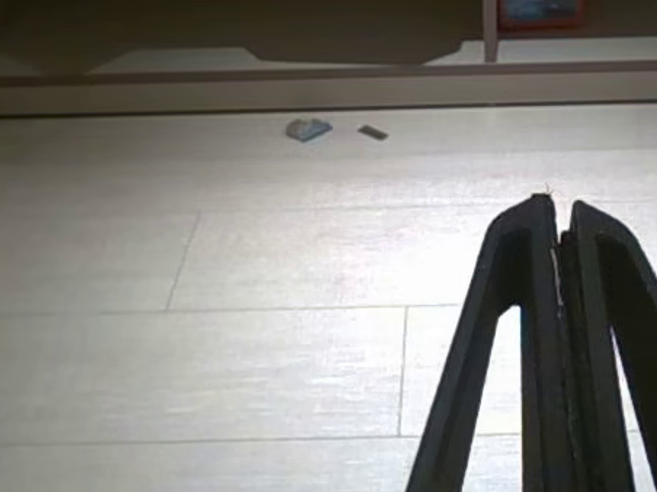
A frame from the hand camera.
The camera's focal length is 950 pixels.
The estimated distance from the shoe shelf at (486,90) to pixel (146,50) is 1.8 feet.
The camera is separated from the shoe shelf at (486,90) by 4.7 feet.
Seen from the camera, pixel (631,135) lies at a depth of 4.4 feet.
